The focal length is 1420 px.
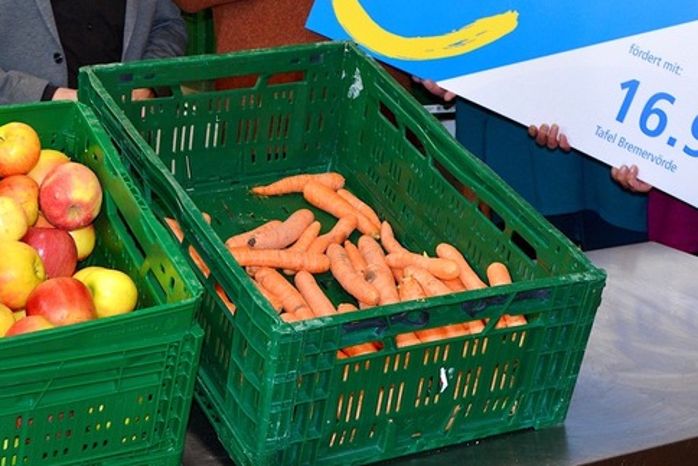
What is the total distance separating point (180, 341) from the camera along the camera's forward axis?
1328 millimetres

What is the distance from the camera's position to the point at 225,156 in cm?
194

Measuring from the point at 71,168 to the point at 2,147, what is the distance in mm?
104

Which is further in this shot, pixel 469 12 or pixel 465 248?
pixel 469 12

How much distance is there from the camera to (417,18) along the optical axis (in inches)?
95.3

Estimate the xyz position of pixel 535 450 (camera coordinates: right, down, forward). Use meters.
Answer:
(0.19, 0.22, 1.50)

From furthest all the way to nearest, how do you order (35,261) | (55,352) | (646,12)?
(646,12) → (35,261) → (55,352)

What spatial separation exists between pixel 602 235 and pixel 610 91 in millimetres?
564

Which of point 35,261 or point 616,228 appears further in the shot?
point 616,228

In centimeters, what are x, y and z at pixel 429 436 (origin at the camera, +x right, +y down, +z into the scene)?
(8, 21, 147)

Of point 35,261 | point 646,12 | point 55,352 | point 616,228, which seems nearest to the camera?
point 55,352

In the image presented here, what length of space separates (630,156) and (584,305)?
0.91 m

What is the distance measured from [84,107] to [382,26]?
855mm

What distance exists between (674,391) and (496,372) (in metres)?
0.31

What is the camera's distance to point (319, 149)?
6.56 ft

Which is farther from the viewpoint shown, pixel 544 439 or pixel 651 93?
pixel 651 93

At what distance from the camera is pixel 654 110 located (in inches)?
90.8

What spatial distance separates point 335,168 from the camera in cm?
200

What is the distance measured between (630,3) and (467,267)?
0.85 m

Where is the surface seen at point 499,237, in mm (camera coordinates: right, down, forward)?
(176, 4, 1670)

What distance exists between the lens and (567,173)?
2.77 m

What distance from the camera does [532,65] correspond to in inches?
93.9

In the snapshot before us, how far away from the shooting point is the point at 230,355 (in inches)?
56.0
